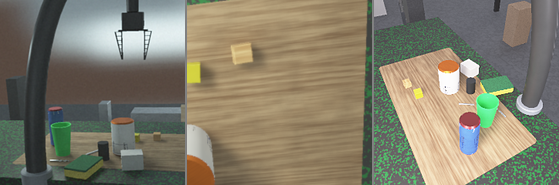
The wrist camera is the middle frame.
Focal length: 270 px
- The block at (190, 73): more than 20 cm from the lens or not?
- yes
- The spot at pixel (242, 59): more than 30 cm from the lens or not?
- yes
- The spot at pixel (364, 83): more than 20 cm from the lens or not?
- yes
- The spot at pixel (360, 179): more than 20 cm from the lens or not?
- yes
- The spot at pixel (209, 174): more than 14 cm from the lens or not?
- yes
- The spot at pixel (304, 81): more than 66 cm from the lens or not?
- no
